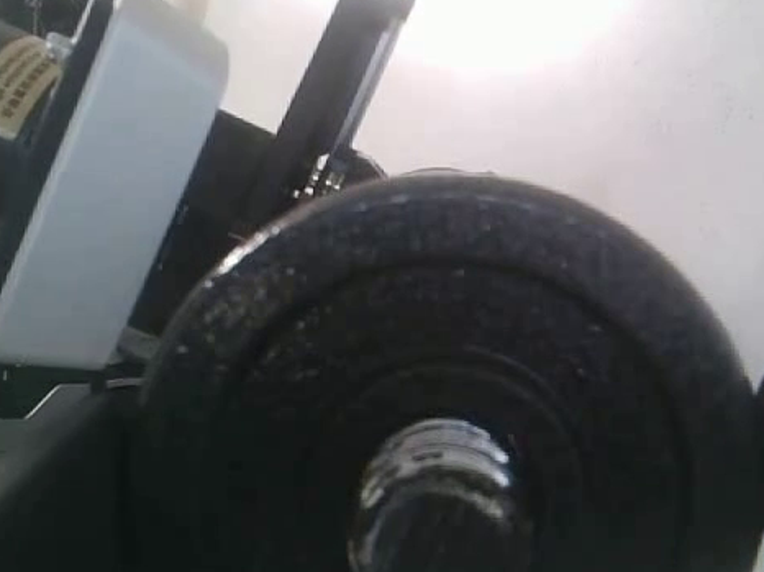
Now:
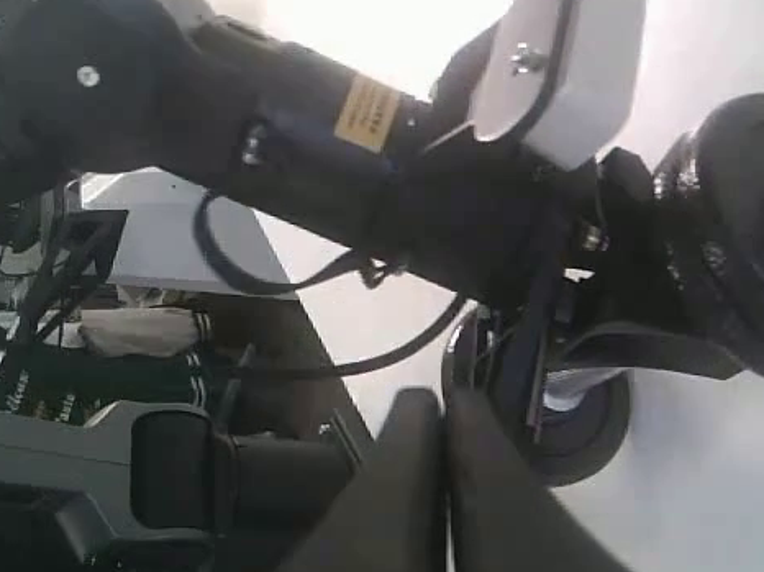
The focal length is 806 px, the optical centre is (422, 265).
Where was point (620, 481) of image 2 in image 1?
hidden
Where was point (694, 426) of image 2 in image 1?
hidden
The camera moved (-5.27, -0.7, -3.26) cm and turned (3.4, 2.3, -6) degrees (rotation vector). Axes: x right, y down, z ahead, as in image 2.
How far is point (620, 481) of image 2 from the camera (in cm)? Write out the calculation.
Match in image 1: hidden, so can't triangulate
Estimated depth: about 37.5 cm
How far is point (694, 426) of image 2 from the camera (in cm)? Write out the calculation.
Match in image 1: hidden, so can't triangulate
Estimated depth: about 34.7 cm
